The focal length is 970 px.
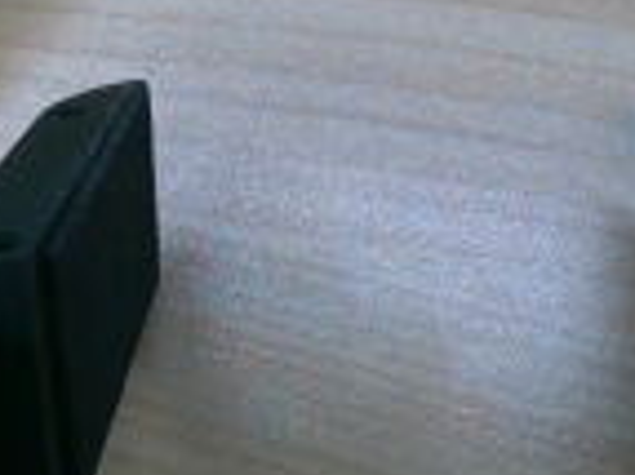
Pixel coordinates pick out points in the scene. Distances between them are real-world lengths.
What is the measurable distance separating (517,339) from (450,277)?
10mm

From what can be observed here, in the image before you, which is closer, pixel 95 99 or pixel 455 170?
pixel 95 99

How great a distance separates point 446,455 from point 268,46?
5.5 cm

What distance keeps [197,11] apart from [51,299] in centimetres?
6.6

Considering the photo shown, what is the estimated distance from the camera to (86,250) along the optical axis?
0.249 ft

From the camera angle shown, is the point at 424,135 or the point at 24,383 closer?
the point at 24,383

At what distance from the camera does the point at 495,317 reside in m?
0.111

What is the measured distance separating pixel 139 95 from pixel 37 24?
4.1 centimetres

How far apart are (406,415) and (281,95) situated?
0.138 feet

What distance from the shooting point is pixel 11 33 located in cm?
12.5

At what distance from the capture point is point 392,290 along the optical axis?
0.370 feet

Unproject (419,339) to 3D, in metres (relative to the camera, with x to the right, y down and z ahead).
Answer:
(0.012, 0.011, 0.111)

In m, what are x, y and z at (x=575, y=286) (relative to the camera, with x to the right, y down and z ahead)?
(0.030, 0.005, 0.112)

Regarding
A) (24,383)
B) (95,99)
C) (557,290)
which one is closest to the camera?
(24,383)

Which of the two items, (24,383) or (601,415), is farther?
(601,415)

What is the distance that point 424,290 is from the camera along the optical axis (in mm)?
113

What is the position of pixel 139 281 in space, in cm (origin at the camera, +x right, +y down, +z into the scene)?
(-1.8, 0.4, 10.1)

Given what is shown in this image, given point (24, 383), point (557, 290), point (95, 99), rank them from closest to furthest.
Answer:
1. point (24, 383)
2. point (95, 99)
3. point (557, 290)

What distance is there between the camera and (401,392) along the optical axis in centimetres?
10.9

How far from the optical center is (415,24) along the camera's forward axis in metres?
0.125

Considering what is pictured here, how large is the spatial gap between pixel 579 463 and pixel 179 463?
0.042 metres

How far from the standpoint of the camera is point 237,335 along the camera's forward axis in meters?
0.111

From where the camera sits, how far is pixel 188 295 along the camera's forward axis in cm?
11.3
